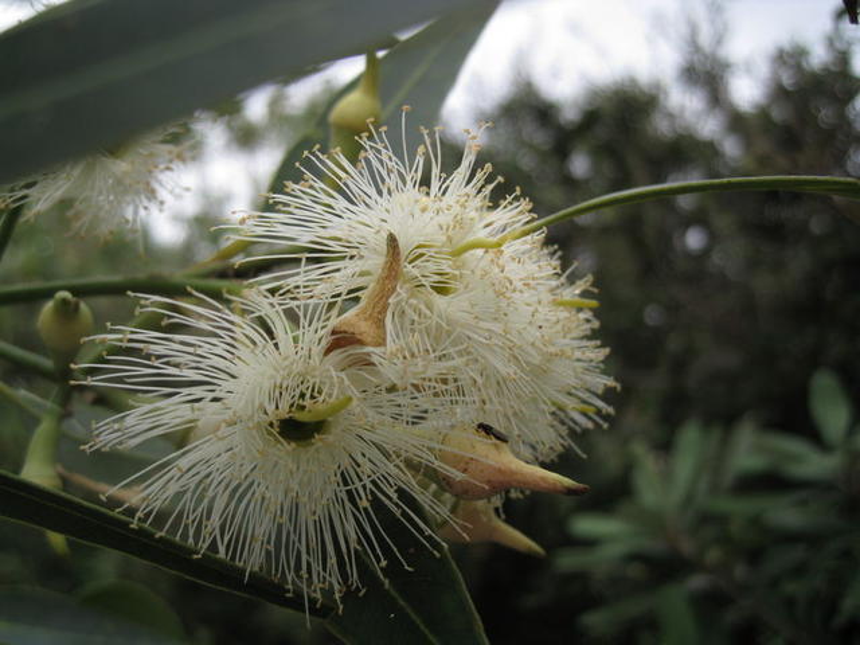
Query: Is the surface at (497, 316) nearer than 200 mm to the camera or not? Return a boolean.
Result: True
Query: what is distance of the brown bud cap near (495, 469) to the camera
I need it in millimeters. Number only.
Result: 102
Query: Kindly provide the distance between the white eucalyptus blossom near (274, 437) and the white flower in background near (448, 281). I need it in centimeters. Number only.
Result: 2.3
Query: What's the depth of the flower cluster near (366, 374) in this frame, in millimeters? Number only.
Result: 106
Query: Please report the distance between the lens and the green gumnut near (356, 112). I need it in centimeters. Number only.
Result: 12.2
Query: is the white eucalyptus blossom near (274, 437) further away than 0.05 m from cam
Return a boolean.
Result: True
